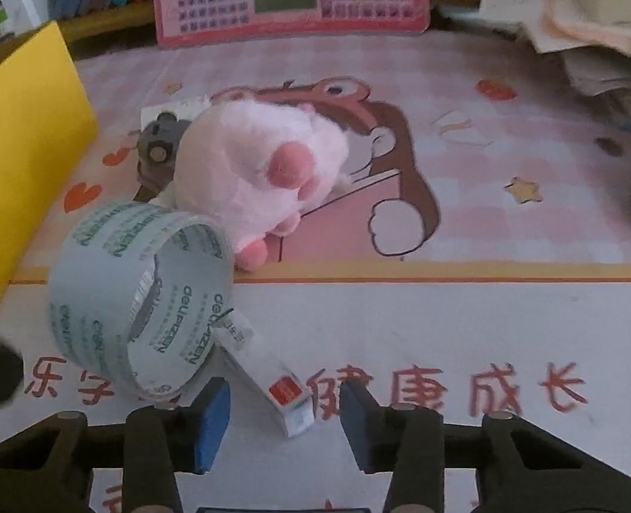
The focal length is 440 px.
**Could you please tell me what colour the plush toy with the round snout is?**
Light pink

**Compute the depth of pixel <378, 220> in camera coordinates.**
26.2 centimeters

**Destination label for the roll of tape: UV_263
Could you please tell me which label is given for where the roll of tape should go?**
The roll of tape should go to UV_263.

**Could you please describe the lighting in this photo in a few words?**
Rather dim and soft

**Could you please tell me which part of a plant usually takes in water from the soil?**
The roots

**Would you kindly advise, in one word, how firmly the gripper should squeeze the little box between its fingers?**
Gently

